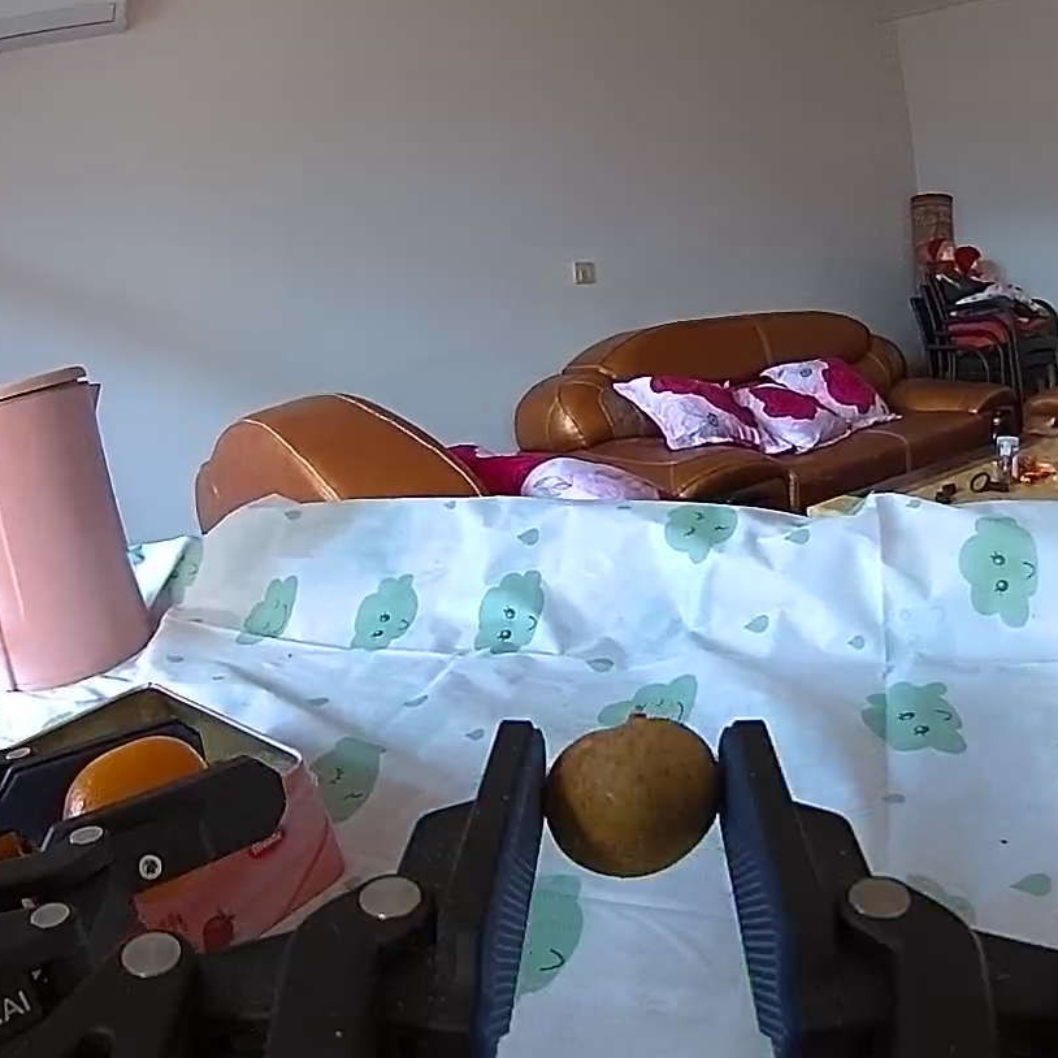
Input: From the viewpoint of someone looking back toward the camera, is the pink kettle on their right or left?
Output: right
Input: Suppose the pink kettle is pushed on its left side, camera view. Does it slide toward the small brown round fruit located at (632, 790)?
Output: yes
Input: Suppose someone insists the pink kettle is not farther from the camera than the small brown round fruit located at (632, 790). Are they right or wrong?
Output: wrong
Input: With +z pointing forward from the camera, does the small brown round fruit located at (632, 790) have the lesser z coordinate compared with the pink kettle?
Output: yes
